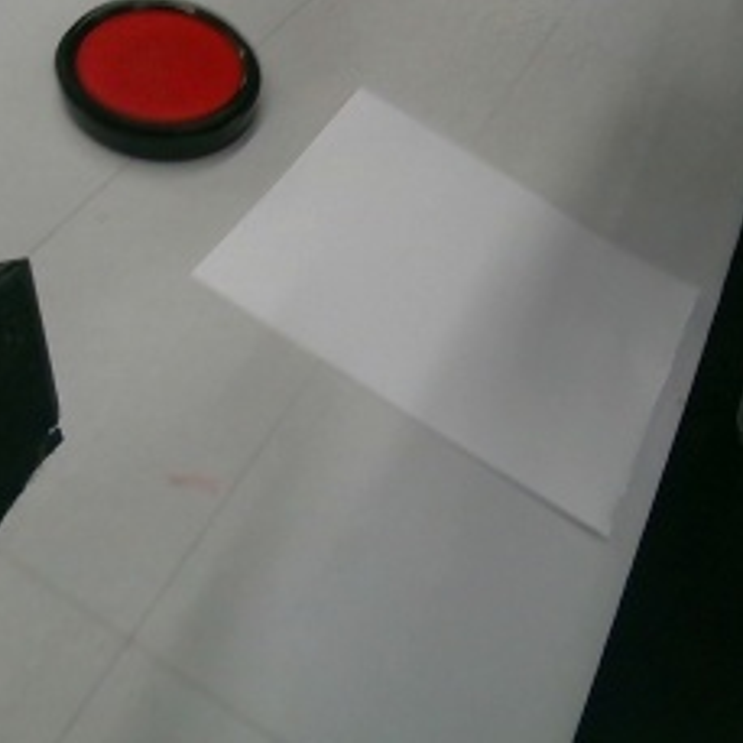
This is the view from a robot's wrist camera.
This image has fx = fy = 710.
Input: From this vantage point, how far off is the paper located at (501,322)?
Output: about 23.5 cm
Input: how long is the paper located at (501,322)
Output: about 14.6 cm
